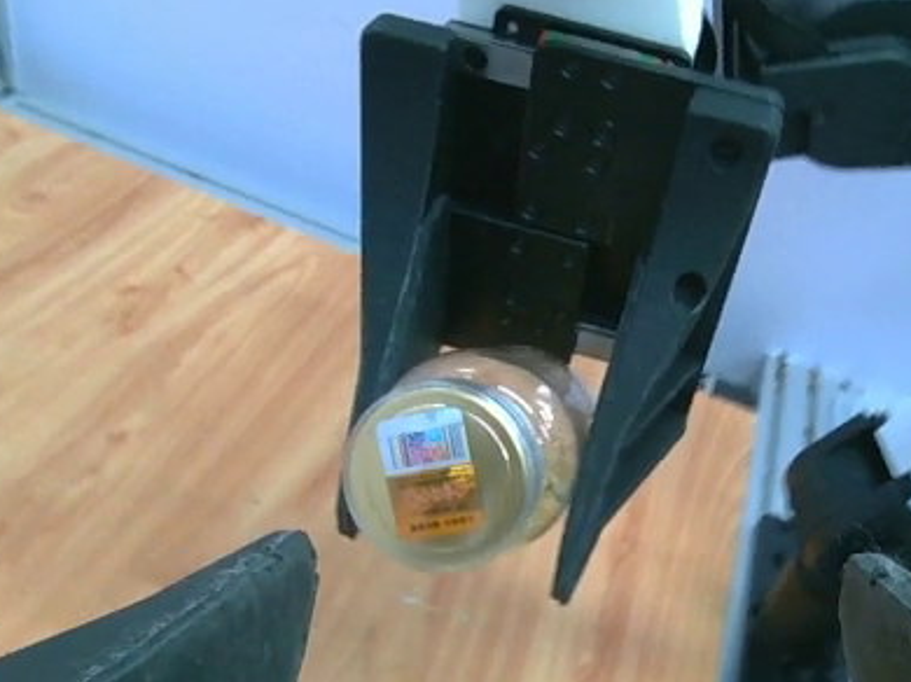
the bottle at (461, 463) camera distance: 0.182 meters
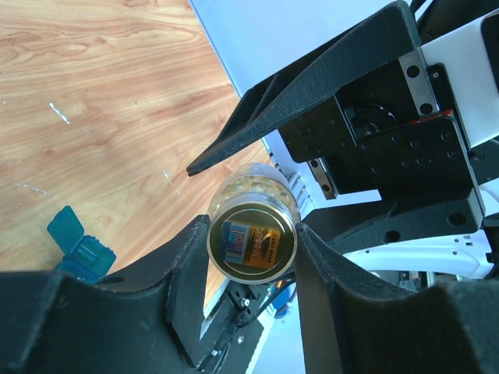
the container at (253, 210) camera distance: 0.128 meters
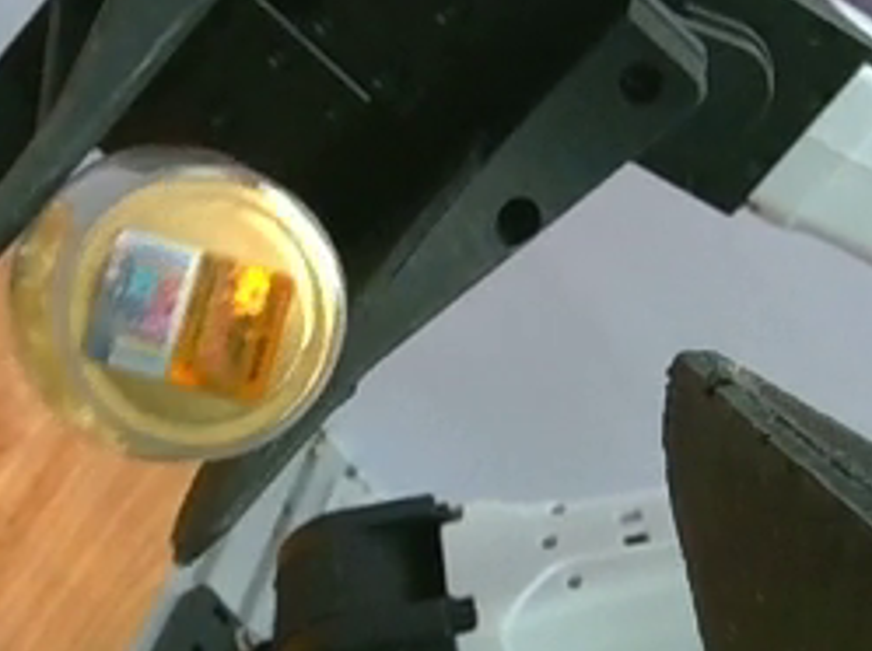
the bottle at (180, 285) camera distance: 0.181 meters
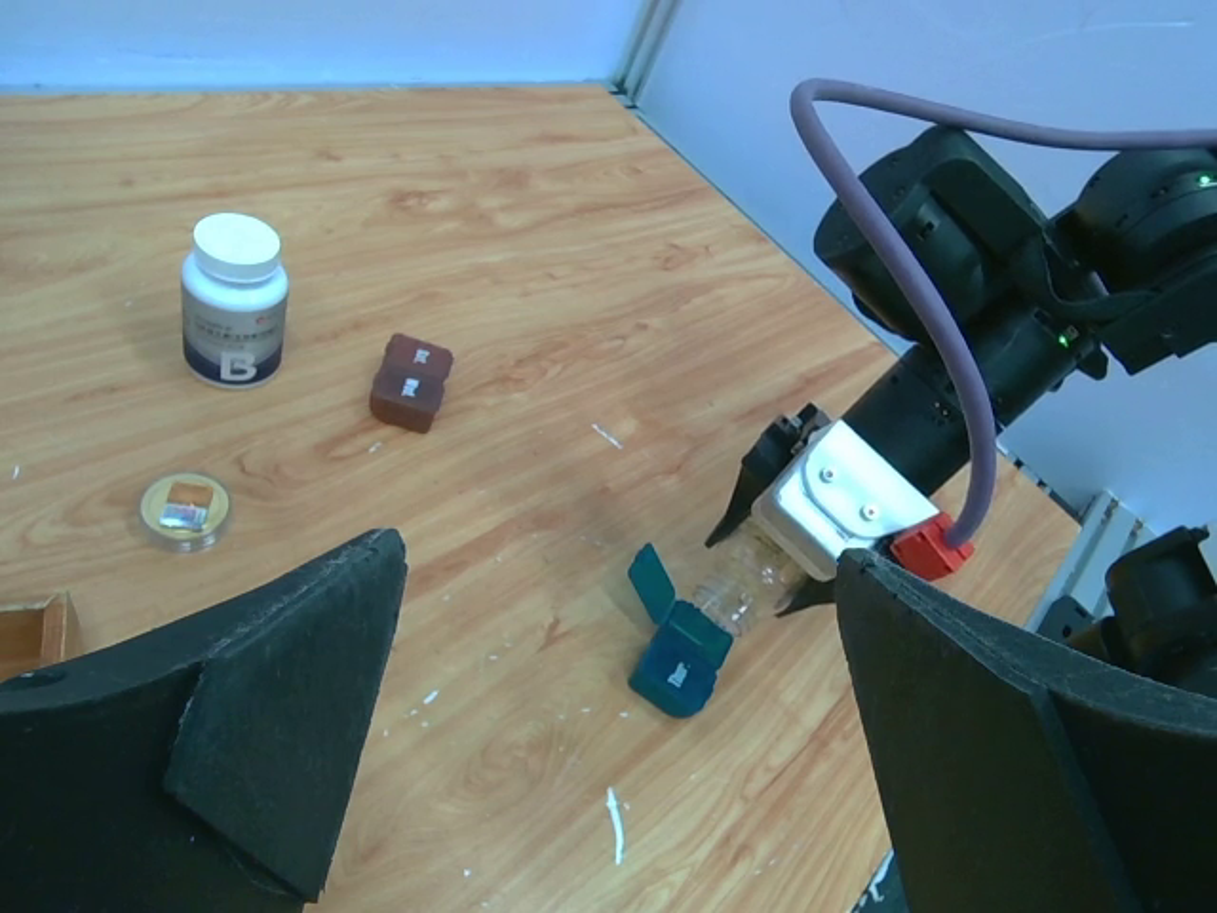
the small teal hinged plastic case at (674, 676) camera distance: 0.388 meters
